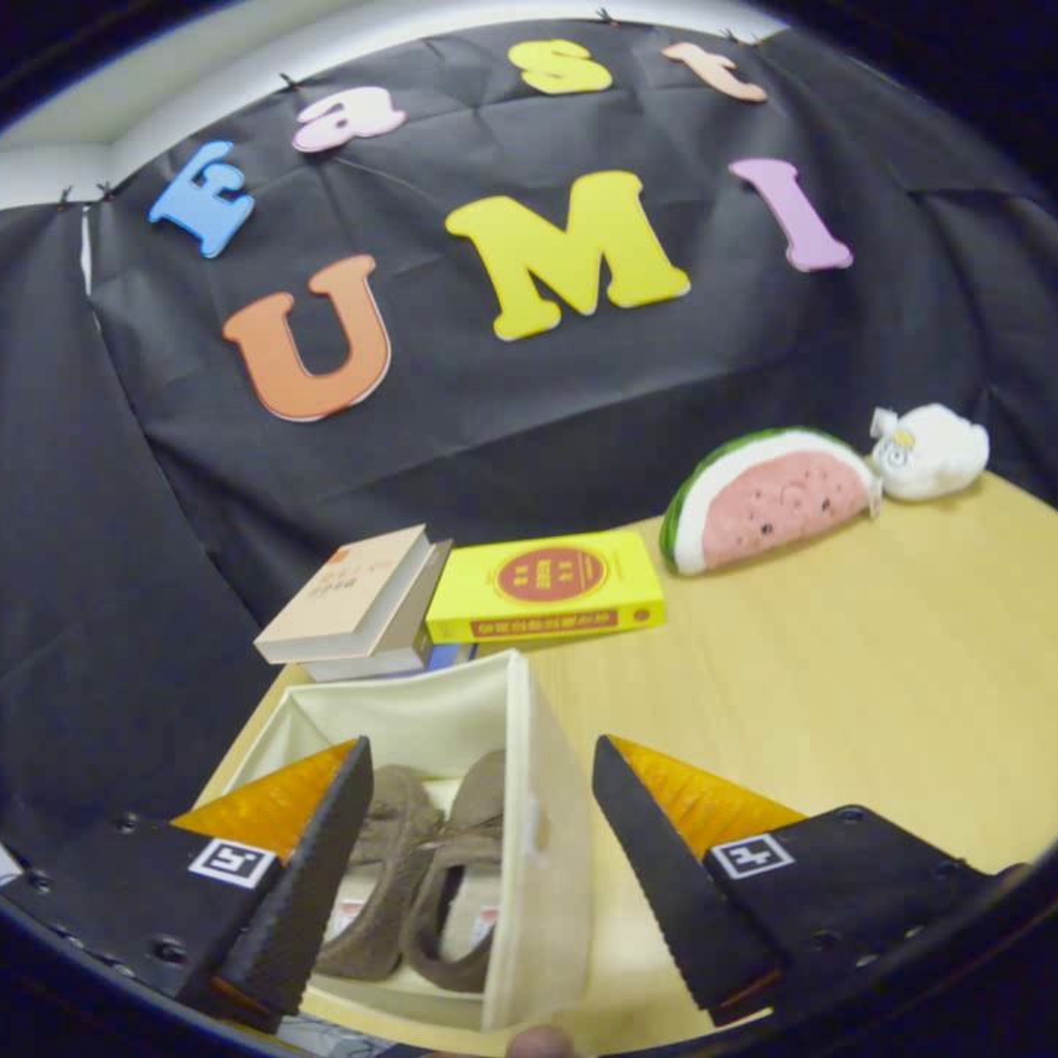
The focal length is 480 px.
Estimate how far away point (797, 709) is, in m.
0.323
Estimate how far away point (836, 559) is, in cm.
48.0
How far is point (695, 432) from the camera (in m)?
0.777
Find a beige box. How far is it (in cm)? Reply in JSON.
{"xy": [438, 717], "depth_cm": 31.5}
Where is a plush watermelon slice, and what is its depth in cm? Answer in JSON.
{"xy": [783, 482], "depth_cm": 49.1}
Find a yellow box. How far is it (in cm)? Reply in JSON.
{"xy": [556, 585], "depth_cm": 55.2}
